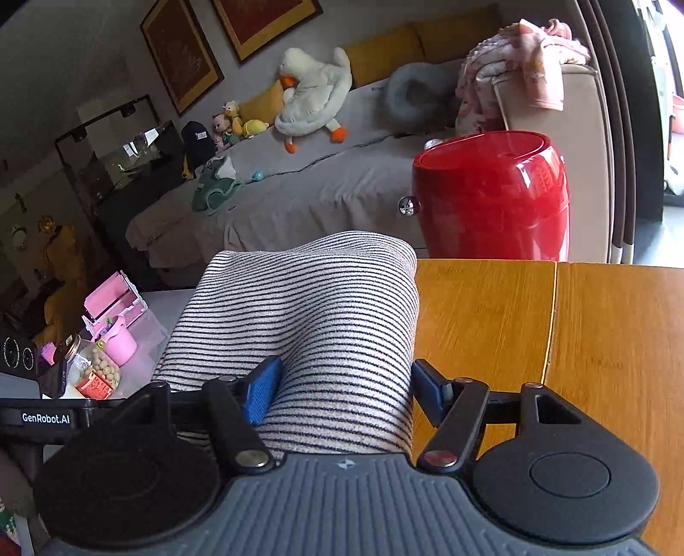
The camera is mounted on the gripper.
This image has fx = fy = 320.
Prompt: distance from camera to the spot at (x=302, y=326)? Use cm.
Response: 15.3 cm

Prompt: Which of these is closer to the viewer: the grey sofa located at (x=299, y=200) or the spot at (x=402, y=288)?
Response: the spot at (x=402, y=288)

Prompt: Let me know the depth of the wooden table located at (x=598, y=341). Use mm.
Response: 137 mm

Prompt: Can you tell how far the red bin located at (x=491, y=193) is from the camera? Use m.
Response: 0.366 m

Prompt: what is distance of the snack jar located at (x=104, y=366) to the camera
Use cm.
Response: 51.8 cm

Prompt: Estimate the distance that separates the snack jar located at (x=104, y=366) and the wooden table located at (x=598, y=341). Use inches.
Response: 30.2 in

